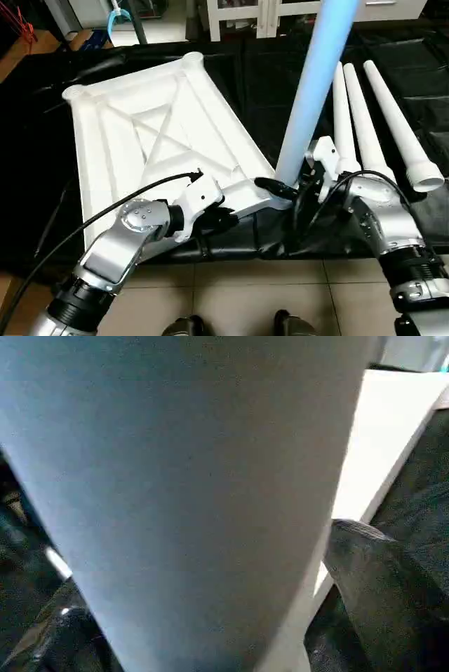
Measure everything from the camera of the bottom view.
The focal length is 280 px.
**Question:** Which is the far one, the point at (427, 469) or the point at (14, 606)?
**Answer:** the point at (427, 469)

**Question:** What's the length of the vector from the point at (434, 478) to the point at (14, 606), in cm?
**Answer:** 26.4 centimetres

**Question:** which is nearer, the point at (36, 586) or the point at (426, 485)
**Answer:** the point at (36, 586)

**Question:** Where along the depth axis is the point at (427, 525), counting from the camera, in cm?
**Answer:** 15.4 centimetres

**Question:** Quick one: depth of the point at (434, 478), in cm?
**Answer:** 18.9 centimetres

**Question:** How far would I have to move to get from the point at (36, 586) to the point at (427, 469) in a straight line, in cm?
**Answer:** 26.1 centimetres

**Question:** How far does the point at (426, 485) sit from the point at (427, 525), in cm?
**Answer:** 4.4 centimetres

